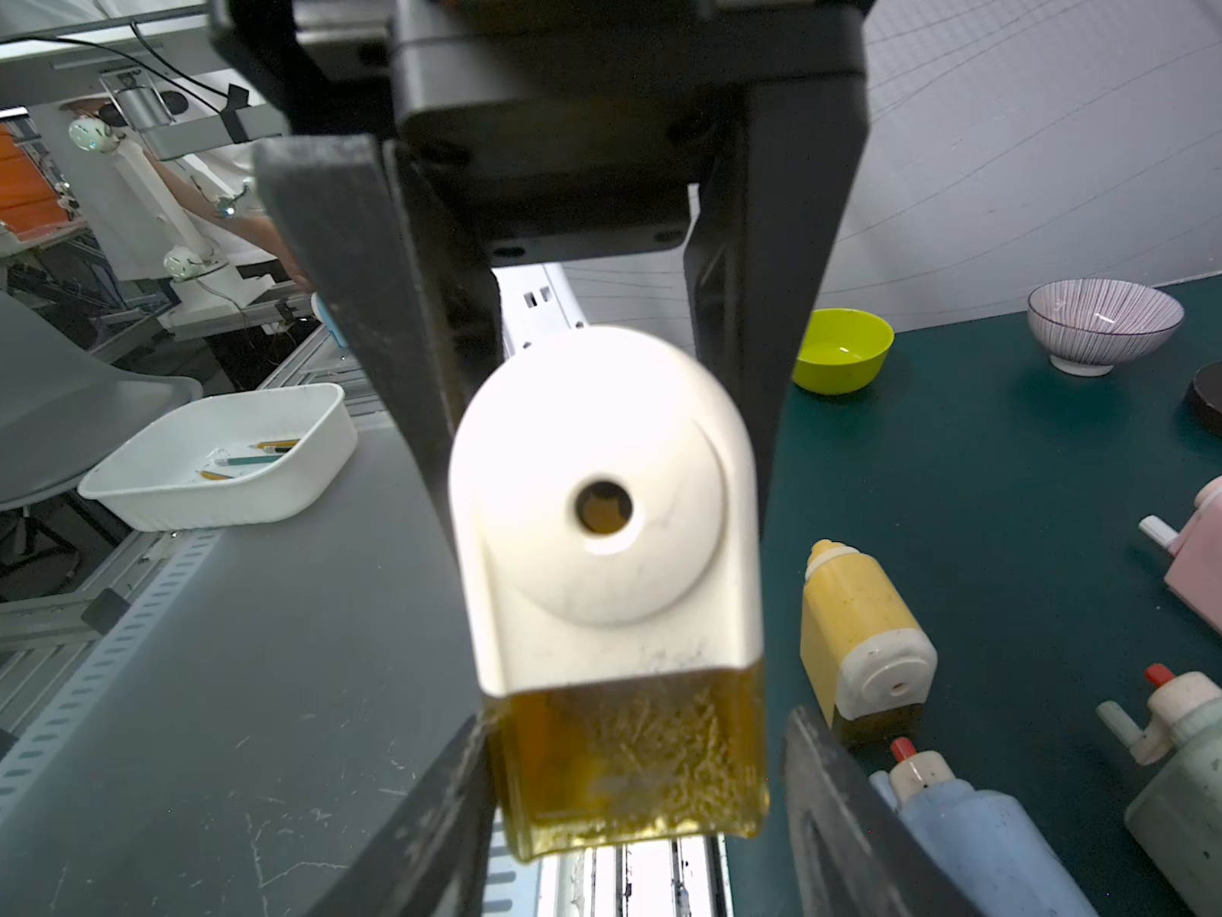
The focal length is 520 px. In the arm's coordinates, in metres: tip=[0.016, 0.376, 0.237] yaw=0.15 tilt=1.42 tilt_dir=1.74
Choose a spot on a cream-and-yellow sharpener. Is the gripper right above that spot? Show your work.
Cream-and-yellow sharpener: at (602, 501)
Spot straight below the gripper: (638, 741)
Error right in the picture ≈ 0.002 m
Error up in the picture ≈ 0.008 m
Picture right, in the arm's axes = (cos(yaw), sin(yaw)) = (cos(0.15), sin(0.15)) = (0.989, 0.149)
Picture up, in the arm's axes = (-sin(yaw), cos(yaw)) = (-0.149, 0.989)
Move = error right × picture right + error up × picture up = 0.002 × (0.989, 0.149) + 0.008 × (-0.149, 0.989) = (0.001, 0.008) m
Goal = tip + move = (0.016, 0.376) + (0.001, 0.008) = (0.017, 0.384) m
Length of the move = √(0.001² + 0.008²) = 0.008 m
Lined up (within 0.02 m)? 0.008 < 0.02, so yes
